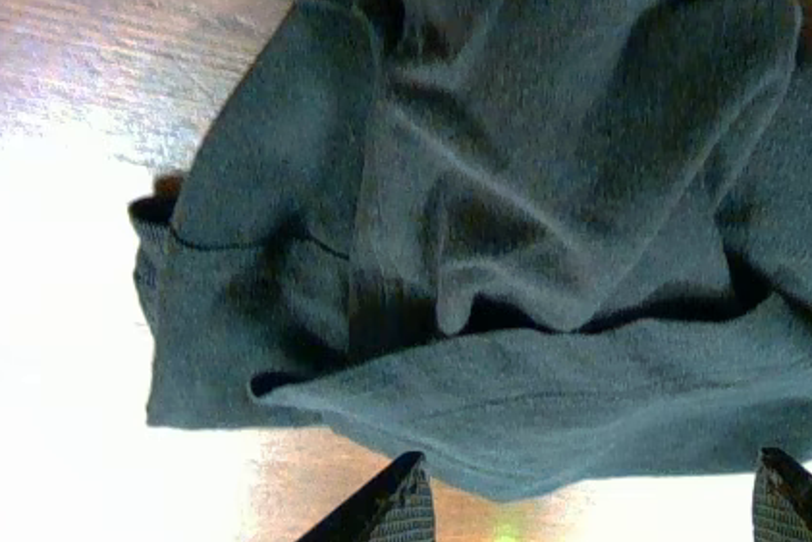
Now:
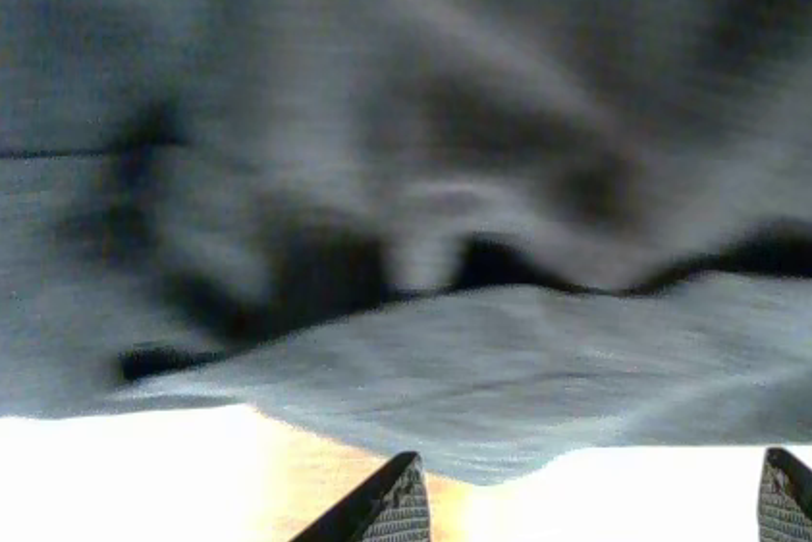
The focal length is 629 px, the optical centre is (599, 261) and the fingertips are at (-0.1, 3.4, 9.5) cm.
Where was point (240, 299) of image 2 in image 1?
[330, 346]
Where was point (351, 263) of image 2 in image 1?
[408, 320]
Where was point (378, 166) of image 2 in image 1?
[430, 253]
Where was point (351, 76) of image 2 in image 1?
[414, 196]
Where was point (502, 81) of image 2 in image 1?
[495, 202]
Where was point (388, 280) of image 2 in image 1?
[432, 326]
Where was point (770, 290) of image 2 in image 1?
[685, 330]
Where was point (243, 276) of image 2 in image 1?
[334, 330]
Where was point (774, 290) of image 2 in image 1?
[688, 330]
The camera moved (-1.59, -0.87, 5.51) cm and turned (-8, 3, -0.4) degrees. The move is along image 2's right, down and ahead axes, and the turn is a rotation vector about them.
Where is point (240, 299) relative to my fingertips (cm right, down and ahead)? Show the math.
Same point in image 1: (330, 346)
Lens distortion: small
Corrected for the turn = (330, 346) rotated by (8, -3, 0.4) degrees = (292, 257)
Parallax in x = 292 - 240 = 52 px
Pixels from centre = 292 - 599 = -307 px
Depth = (focal length × move right - pixels from centre × move ahead) / parallax = (629 × (-1.59) - (-307) × 5.51) / 52 = (-1000.11 - (-1691.57)) / 52 = 691.46 / 52 = 13.3 cm
Right of the camera = (x - centre x) × depth / focal length = (240 - 599) × 13.3 / 629 = -7.6 cm
Down from the camera = (y - centre y) × depth / focal length = (299 - 261) × 13.3 / 629 = 0.8 cm
Offset = (right, down, depth) - fingertips = (-7.6, 0.8, 13.3) - (-0.1, 3.4, 9.5) = (-7.5, -2.6, 3.8) cm
Between the fingers? no
